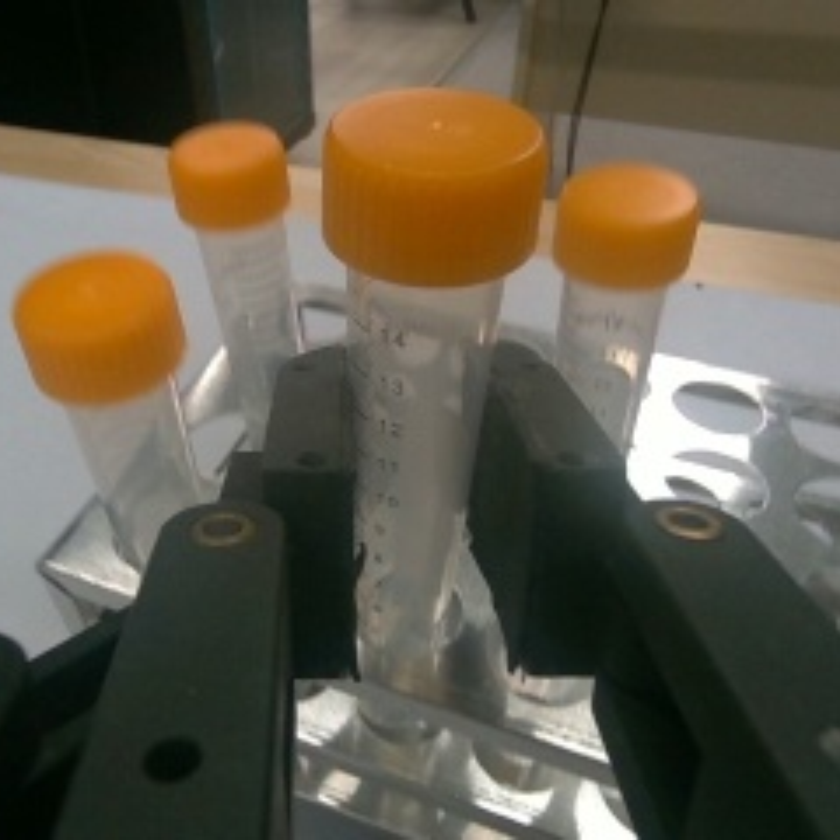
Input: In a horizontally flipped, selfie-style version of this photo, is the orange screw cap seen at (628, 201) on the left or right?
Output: left
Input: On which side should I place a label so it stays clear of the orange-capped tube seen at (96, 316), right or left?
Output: right
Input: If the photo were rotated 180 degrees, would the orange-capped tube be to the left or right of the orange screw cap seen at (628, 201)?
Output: right
